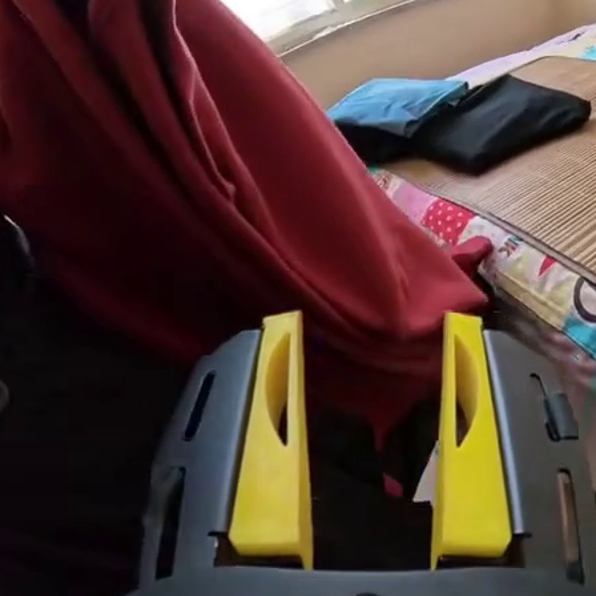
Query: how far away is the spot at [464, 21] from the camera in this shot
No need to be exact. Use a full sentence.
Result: In this image, the depth of the spot at [464, 21] is roughly 58 inches.
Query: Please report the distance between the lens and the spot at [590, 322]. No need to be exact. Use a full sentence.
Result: The spot at [590, 322] appears at a camera distance of 15 inches.
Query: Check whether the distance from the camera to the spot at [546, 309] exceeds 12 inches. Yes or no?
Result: yes
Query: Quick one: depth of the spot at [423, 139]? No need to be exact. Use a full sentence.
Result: By my estimate, the spot at [423, 139] is 32 inches from the camera.
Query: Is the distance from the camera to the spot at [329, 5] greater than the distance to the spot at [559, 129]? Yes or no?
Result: yes
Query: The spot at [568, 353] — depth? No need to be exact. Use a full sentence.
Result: By my estimate, the spot at [568, 353] is 16 inches from the camera.
